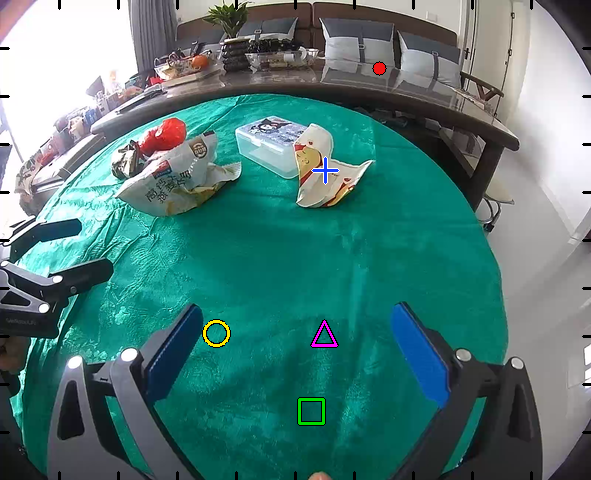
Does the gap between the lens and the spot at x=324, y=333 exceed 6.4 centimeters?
Yes
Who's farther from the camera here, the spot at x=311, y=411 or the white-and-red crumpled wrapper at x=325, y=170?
The white-and-red crumpled wrapper at x=325, y=170
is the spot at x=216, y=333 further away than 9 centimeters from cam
Yes
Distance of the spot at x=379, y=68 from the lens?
70.0 centimeters
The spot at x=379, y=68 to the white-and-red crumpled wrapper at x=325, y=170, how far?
91.8 centimeters
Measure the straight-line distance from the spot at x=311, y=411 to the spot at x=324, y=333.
4.5 centimeters
